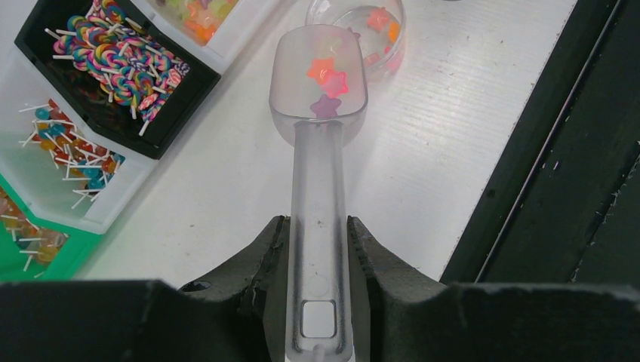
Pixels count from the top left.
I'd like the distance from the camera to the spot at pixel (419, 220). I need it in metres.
It's roughly 0.320 metres from the lens.
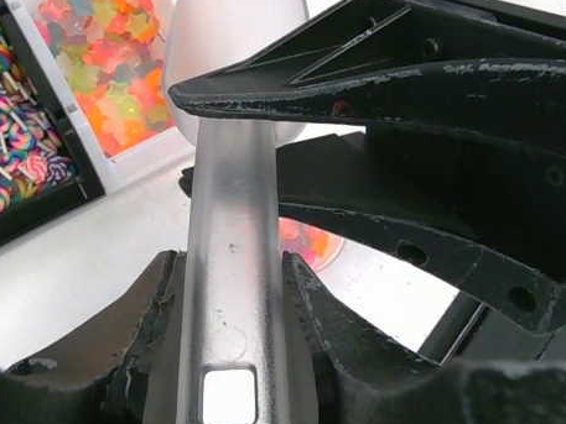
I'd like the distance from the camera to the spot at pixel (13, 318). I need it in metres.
It's roughly 0.412 metres from the lens.
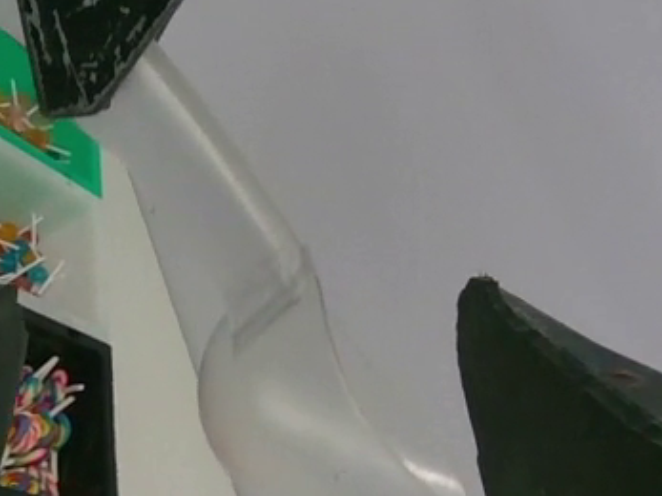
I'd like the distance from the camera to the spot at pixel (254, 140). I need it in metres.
It's roughly 0.749 metres from the lens.
